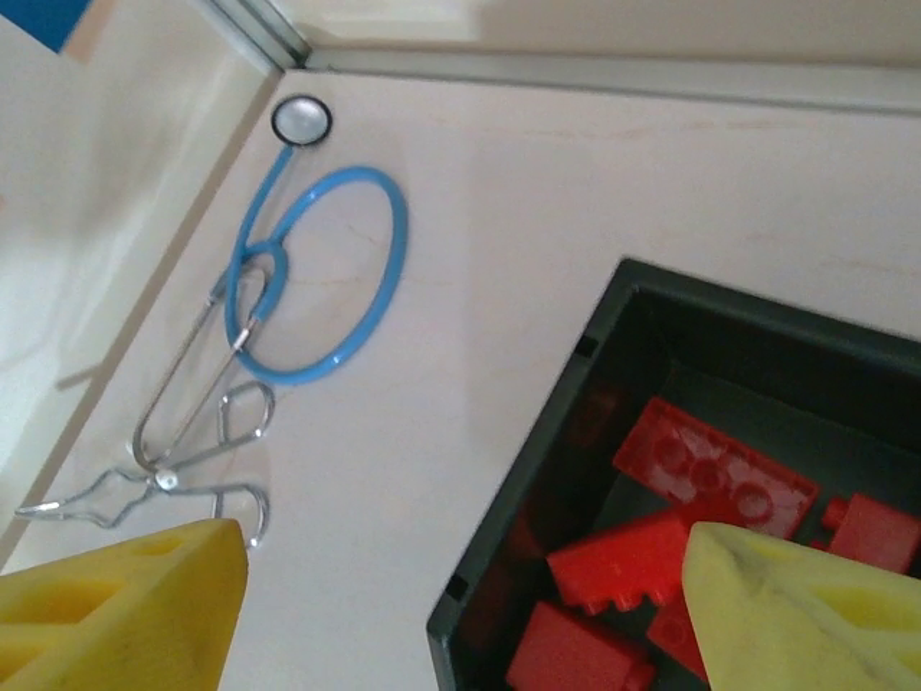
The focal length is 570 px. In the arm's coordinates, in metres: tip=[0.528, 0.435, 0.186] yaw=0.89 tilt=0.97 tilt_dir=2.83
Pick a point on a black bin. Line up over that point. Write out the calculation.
Black bin: pixel (536, 432)
Where the gripper would land: (632, 573)
Error right in the image ≈ -0.018 m
Error up in the image ≈ 0.043 m
Image right, in the arm's axes = (cos(yaw), sin(yaw)) = (cos(0.89), sin(0.89)) = (0.629, 0.777)
Image up, in the arm's axes = (-sin(yaw), cos(yaw)) = (-0.777, 0.629)
Move = error right × image right + error up × image up = -0.018 × (0.629, 0.777) + 0.043 × (-0.777, 0.629) = (-0.045, 0.013) m
New position = tip + move = (0.528, 0.435) + (-0.045, 0.013) = (0.483, 0.448) m
Distance to move = √((-0.045)² + 0.013²) = 0.047 m
Lined up to begin with (within 0.02 m)? 0.047 ≥ 0.02, so no
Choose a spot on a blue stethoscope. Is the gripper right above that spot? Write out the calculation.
Blue stethoscope: pixel (338, 274)
Where the gripper would land: (632, 573)
Error right in the image ≈ -0.179 m
Error up in the image ≈ 0.187 m
Image right, in the arm's axes = (cos(yaw), sin(yaw)) = (cos(0.89), sin(0.89)) = (0.629, 0.777)
Image up, in the arm's axes = (-sin(yaw), cos(yaw)) = (-0.777, 0.629)
Move = error right × image right + error up × image up = -0.179 × (0.629, 0.777) + 0.187 × (-0.777, 0.629) = (-0.258, -0.021) m
New position = tip + move = (0.528, 0.435) + (-0.258, -0.021) = (0.270, 0.414) m
Distance to move = √((-0.258)² + (-0.021)²) = 0.259 m
Lined up (within 0.02 m)? 0.259 ≥ 0.02, so no
